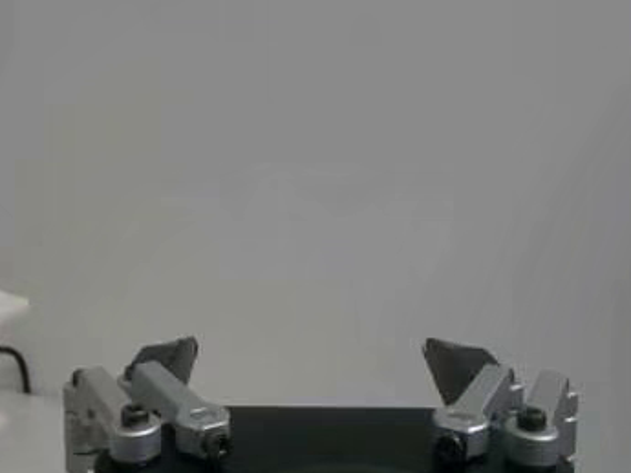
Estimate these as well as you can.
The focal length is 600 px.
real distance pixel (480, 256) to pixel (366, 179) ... 12 centimetres.
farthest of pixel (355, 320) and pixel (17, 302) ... Pixel (355, 320).
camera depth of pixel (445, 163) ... 51 centimetres.
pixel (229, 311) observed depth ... 57 centimetres.
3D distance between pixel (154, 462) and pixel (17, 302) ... 19 centimetres.
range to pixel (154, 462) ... 14 centimetres.
